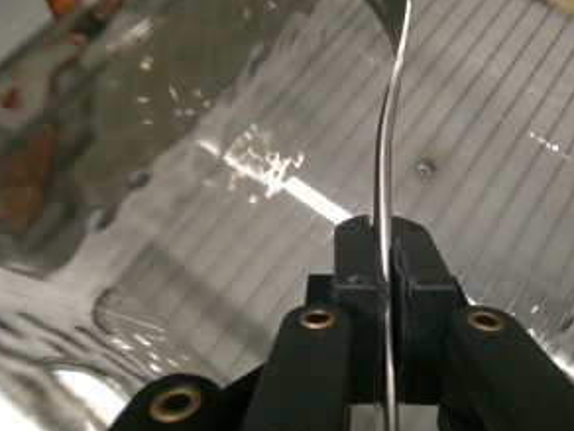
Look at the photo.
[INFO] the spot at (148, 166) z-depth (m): 0.189
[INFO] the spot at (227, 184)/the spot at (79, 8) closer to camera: spot at (79, 8)
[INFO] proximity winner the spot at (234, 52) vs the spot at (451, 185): spot at (451, 185)
